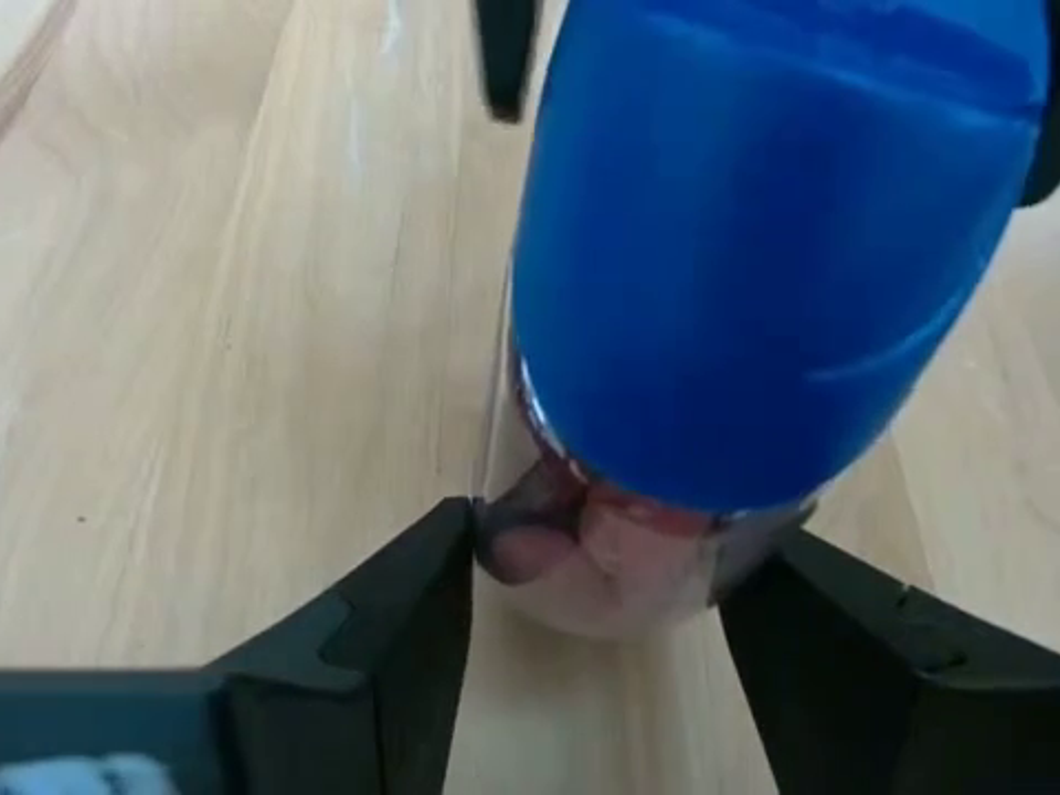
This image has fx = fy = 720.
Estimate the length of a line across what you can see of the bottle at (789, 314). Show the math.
Real span ≈ 3.5 cm
Endpoints: (511, 279), (943, 334)
Span in the image = √((943 − 511)² + (334 − 279)²) = 435 px
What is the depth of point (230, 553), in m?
0.112
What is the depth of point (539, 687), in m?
0.110
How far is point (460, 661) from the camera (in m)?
0.091
